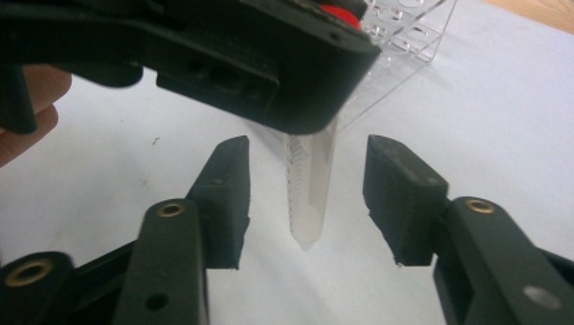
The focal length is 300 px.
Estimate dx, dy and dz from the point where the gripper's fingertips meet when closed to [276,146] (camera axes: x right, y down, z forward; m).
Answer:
(-0.017, -0.019, 0.123)

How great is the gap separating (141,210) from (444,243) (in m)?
0.20

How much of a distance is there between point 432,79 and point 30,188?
349 mm

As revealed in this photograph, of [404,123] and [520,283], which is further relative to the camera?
[404,123]

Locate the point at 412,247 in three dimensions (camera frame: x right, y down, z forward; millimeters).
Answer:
(32, 22, 76)

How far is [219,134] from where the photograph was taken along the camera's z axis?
0.809 ft

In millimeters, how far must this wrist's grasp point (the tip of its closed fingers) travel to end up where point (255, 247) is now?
98

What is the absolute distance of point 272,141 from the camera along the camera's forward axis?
23.9cm

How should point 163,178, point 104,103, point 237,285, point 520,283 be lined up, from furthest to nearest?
point 104,103 → point 163,178 → point 237,285 → point 520,283

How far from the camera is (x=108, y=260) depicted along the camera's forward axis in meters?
0.07

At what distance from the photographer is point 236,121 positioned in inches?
10.00

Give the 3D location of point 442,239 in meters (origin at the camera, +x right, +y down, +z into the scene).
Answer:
(0.037, 0.018, 0.071)

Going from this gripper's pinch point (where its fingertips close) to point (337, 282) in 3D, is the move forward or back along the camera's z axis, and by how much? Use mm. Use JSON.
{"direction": "forward", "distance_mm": 64}

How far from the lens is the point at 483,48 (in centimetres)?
28.1

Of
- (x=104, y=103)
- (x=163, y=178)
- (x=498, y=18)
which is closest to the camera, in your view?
(x=163, y=178)

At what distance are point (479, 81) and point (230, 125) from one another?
8.71 inches

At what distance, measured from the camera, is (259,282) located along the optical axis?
7.09 inches

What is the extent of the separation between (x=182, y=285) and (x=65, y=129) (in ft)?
0.93

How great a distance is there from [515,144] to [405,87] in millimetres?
94

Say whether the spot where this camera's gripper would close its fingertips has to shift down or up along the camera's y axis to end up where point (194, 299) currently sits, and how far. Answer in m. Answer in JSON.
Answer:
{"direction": "down", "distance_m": 0.017}

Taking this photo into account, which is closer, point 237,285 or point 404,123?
point 237,285

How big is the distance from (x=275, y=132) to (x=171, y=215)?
0.586 ft

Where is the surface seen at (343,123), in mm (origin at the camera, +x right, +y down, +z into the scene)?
(45, -31, 237)

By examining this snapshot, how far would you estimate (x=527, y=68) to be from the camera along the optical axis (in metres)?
0.26

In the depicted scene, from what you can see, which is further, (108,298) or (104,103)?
(104,103)

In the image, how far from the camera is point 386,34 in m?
0.20

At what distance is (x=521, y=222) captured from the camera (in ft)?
0.61
